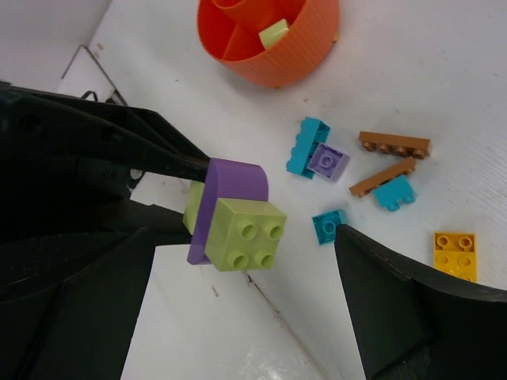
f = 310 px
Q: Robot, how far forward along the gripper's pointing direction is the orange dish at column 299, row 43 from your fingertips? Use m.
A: Approximately 0.231 meters.
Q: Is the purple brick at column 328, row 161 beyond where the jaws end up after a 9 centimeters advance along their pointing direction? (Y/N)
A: Y.
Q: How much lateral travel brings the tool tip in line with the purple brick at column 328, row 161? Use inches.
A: Right: 3.4 inches.
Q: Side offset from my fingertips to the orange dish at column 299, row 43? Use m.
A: Right: 0.051 meters.
